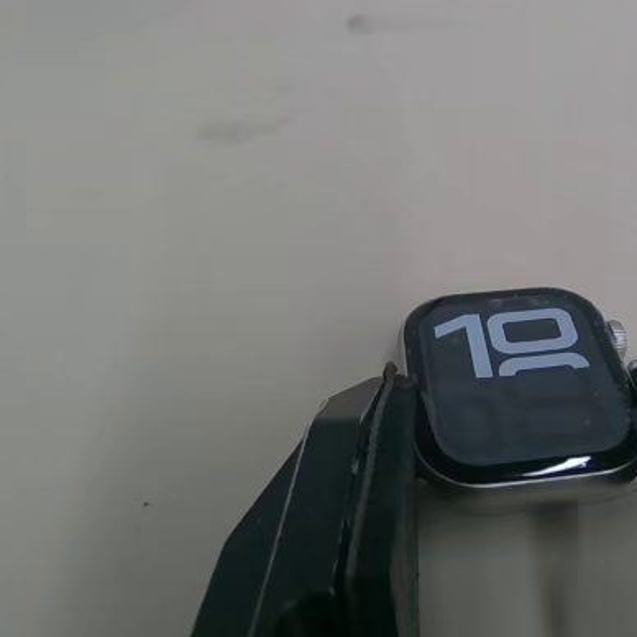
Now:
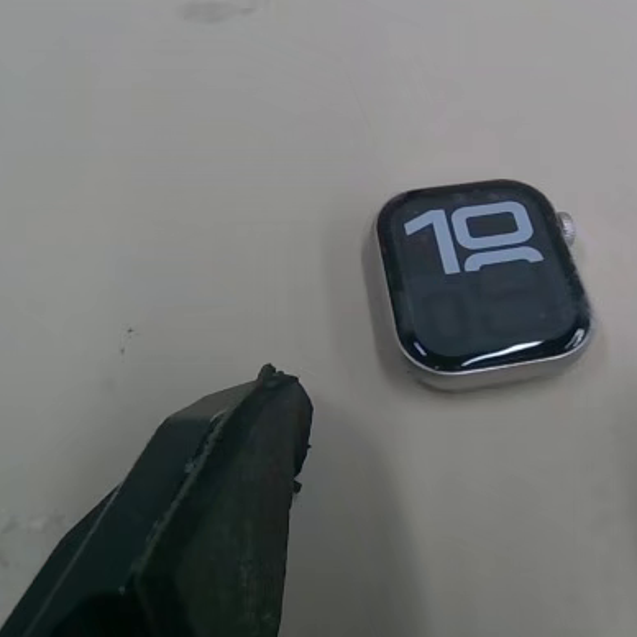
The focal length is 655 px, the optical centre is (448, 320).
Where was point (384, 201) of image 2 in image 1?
[412, 308]
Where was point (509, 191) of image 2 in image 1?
[552, 297]
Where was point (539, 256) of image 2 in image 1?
[584, 362]
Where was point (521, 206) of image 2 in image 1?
[564, 312]
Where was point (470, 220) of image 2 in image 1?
[507, 325]
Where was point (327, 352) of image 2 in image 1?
hidden
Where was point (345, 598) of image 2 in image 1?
out of view
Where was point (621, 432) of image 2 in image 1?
out of view
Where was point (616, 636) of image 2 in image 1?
out of view
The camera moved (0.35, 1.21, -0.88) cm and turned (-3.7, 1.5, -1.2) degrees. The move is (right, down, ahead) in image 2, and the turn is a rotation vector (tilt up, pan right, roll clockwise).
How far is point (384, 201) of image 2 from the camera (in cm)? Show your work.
Same point in image 1: (412, 308)
Lens distortion: small
Corrected for the turn = (412, 308) rotated by (3.7, -1.5, 1.2) degrees = (395, 265)
Parallax in y = 265 - 201 = 64 px
Pixels from centre = 265 - 320 = -55 px
Depth = (focal length × move down - pixels from centre × move ahead) / parallax = (655 × 1.21 - (-55) × (-0.88)) / 64 = (792.55 - 48.4) / 64 = 744.15 / 64 = 11.6 cm
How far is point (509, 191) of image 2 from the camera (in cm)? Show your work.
Same point in image 1: (552, 297)
Lens distortion: small
Corrected for the turn = (552, 297) rotated by (3.7, -1.5, 1.2) degrees = (536, 257)
Parallax in y = 257 - 191 = 66 px
Pixels from centre = 257 - 320 = -63 px
Depth = (focal length × move down - pixels from centre × move ahead) / parallax = (655 × 1.21 - (-63) × (-0.88)) / 66 = (792.55 - 55.44) / 66 = 737.11 / 66 = 11.2 cm
